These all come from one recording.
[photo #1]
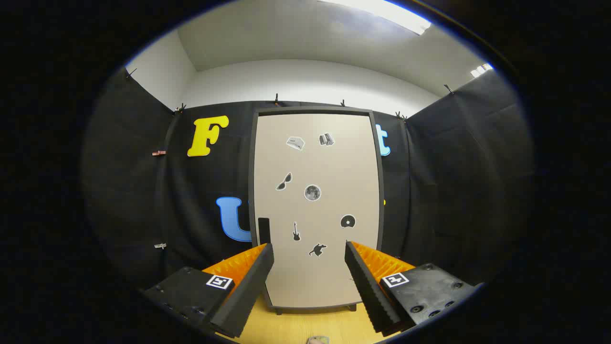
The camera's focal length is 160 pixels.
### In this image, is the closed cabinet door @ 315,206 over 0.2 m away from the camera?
yes

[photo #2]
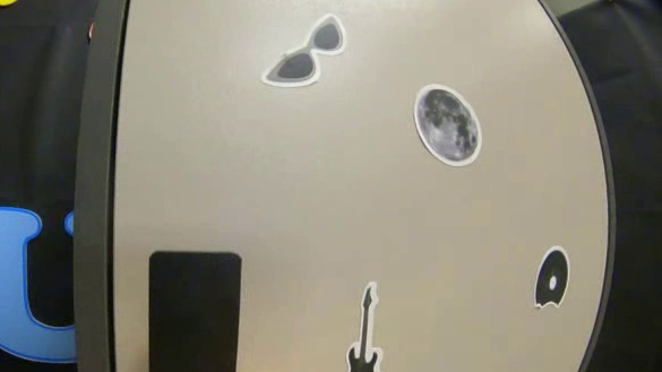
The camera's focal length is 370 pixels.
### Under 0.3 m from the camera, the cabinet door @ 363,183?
yes

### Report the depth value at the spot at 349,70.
about 0.172 m

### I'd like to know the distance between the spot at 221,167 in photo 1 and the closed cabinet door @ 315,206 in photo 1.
about 0.722 m

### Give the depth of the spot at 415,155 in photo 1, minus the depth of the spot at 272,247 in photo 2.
0.904 m

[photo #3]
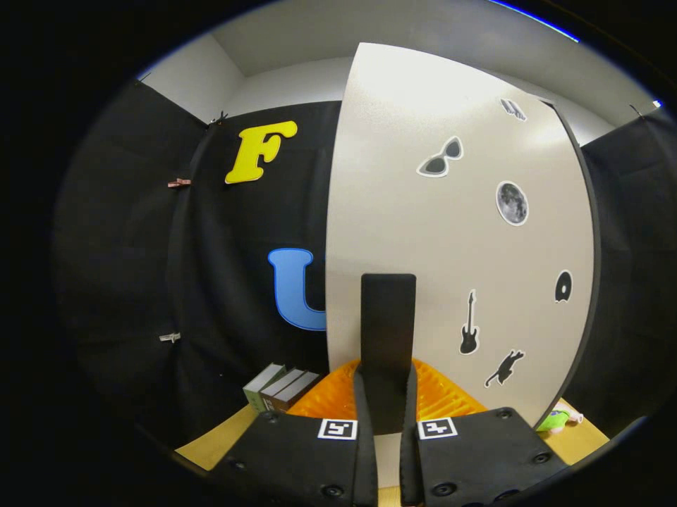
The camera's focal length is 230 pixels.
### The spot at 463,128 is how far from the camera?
about 0.149 m

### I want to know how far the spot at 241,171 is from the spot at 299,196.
about 0.301 m

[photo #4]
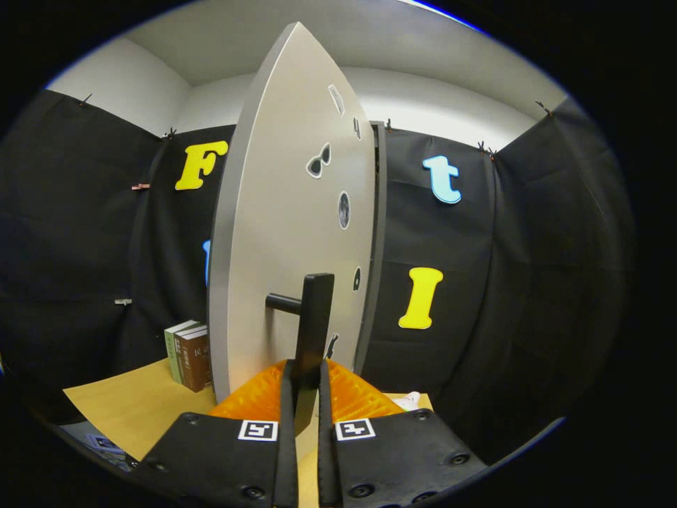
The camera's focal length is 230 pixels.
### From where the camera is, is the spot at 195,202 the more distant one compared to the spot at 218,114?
no

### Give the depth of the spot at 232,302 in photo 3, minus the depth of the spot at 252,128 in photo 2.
0.627 m

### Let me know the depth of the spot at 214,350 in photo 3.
about 0.794 m

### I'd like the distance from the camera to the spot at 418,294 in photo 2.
about 0.166 m

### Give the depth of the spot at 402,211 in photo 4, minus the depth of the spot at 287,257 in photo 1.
0.644 m

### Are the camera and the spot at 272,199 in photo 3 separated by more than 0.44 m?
yes

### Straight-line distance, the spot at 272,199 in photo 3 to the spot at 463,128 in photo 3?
about 0.715 m

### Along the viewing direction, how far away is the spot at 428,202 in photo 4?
about 1.032 m

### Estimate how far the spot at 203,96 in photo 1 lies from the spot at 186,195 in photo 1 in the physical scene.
about 1.007 m

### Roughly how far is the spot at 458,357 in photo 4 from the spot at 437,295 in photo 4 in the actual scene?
about 0.438 m

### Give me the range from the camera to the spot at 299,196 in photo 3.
about 0.752 m

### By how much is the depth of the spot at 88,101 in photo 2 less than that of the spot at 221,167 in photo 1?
0.723 m

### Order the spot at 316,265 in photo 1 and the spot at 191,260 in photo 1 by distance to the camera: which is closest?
the spot at 316,265 in photo 1

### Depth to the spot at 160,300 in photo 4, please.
about 0.849 m

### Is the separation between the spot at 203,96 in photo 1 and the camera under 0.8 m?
no

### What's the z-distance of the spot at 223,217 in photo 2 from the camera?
about 0.139 m

